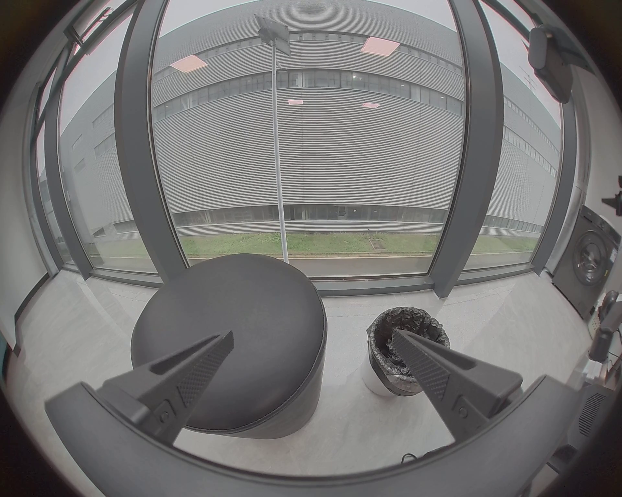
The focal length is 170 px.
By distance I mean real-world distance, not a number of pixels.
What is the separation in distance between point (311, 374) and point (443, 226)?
36.17 inches

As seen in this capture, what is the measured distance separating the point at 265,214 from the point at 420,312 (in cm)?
68.0

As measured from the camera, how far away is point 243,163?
59.1 centimetres

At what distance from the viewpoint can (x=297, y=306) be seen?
0.222 meters

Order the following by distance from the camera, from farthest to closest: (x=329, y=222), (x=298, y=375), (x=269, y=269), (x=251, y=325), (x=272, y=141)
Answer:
(x=329, y=222)
(x=272, y=141)
(x=269, y=269)
(x=251, y=325)
(x=298, y=375)

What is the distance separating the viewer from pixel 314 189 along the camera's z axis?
0.655 meters

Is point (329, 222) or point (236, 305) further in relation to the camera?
point (329, 222)

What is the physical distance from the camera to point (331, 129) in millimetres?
540

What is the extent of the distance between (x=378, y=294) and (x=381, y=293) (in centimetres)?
1.2

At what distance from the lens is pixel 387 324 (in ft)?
1.476

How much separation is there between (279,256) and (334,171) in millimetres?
472

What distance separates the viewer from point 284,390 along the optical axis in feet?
0.442

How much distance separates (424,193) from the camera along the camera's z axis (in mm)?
654

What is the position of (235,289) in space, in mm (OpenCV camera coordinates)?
(-117, 62, 240)

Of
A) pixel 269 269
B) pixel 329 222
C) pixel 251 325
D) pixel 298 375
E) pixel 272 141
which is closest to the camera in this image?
pixel 298 375

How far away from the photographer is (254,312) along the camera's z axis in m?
0.209

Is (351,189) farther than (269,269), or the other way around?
(351,189)

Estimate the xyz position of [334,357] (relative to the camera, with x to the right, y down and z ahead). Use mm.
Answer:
(86, 400, 558)

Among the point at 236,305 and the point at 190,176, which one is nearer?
the point at 236,305

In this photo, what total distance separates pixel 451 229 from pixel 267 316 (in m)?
0.902

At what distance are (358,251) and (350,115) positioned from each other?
1.934 ft

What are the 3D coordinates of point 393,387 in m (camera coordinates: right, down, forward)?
(0.187, 0.316, 0.293)

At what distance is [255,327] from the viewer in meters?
0.190
